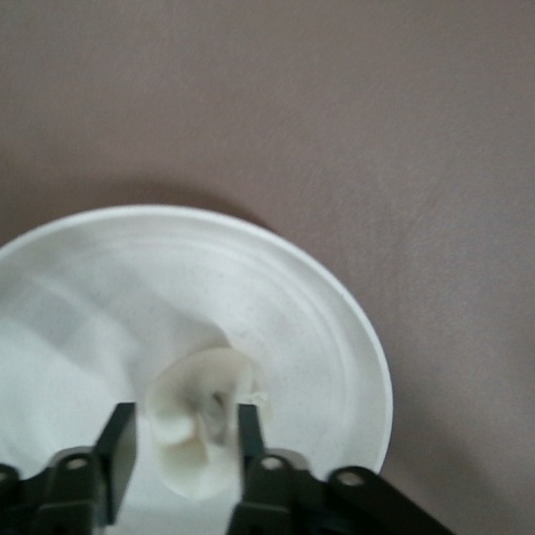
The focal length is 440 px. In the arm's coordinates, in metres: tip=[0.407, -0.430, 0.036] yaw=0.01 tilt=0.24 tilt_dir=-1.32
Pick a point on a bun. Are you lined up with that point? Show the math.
Bun: pixel (200, 394)
Going straight down, the gripper lands at: (184, 432)
Gap right in the picture: about 0.006 m
Gap up in the picture: about 0.012 m
Picture right, in the arm's axes = (cos(yaw), sin(yaw)) = (cos(0.01), sin(0.01)) = (1.000, 0.010)
Picture up, in the arm's axes = (-sin(yaw), cos(yaw)) = (-0.010, 1.000)
Move = gap right * picture right + gap up * picture up = 0.006 * (1.000, 0.010) + 0.012 * (-0.010, 1.000) = (0.006, 0.012) m
Target = tip + move = (0.407, -0.430) + (0.006, 0.012) = (0.413, -0.418) m
Distance to move = sqrt(0.006^2 + 0.012^2) = 0.013 m
Lined up (within 0.02 m)? 0.013 < 0.02, so yes
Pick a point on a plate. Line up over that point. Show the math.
Plate: pixel (39, 343)
Going straight down, the gripper lands at: (184, 432)
Gap right in the picture: about -0.061 m
Gap up in the picture: about 0.028 m
Picture right, in the arm's axes = (cos(yaw), sin(yaw)) = (cos(0.01), sin(0.01)) = (1.000, 0.010)
Picture up, in the arm's axes = (-sin(yaw), cos(yaw)) = (-0.010, 1.000)
Move = gap right * picture right + gap up * picture up = -0.061 * (1.000, 0.010) + 0.028 * (-0.010, 1.000) = (-0.061, 0.027) m
Target = tip + move = (0.407, -0.430) + (-0.061, 0.027) = (0.346, -0.403) m
Distance to move = sqrt((-0.061)^2 + 0.027^2) = 0.067 m
Lined up before moving (within 0.02 m)? 0.067 >= 0.02, so no
